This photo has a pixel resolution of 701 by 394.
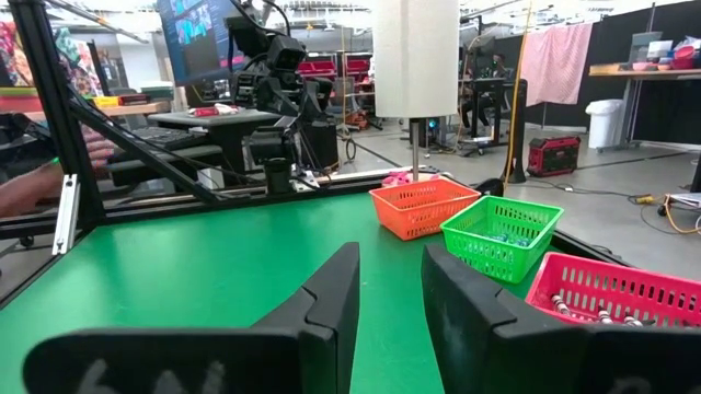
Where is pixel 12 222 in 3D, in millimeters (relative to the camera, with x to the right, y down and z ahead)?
(-656, 47, 682)

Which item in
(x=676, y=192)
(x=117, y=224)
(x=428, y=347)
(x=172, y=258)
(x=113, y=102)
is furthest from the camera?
(x=676, y=192)

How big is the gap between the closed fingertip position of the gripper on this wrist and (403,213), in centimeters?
47.3

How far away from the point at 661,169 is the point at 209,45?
425.5 cm

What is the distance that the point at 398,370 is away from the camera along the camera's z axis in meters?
0.334

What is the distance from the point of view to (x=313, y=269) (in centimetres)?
52.5

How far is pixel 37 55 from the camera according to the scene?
60.1 cm

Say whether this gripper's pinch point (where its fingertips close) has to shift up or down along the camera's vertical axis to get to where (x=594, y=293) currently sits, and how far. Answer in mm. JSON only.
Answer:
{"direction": "down", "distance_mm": 81}

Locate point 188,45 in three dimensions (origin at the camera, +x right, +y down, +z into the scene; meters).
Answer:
(-0.632, -0.599, 1.377)

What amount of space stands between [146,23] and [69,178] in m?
4.426

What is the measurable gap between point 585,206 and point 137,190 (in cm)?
293.7

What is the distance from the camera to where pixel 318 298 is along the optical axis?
69mm

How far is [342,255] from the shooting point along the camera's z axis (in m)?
0.092

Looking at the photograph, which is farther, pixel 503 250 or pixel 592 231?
pixel 592 231

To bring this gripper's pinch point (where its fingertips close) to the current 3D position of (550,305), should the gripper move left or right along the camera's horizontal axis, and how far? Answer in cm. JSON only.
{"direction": "right", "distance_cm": 20.5}

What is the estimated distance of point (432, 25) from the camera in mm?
611

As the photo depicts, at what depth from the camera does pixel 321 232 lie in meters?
0.655

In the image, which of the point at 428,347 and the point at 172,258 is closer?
the point at 428,347

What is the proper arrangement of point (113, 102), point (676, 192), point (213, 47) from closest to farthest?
point (213, 47), point (113, 102), point (676, 192)

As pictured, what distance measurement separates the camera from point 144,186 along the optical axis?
92.5cm

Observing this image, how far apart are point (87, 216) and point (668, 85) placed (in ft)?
17.520

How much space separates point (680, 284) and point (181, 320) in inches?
20.55

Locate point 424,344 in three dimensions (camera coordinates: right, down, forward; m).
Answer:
(0.076, 0.150, 0.365)

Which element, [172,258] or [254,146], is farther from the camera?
[254,146]

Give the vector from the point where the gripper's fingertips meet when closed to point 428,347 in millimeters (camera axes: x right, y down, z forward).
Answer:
(69, 133, 251)

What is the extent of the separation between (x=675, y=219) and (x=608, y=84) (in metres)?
2.798

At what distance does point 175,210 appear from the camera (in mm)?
771
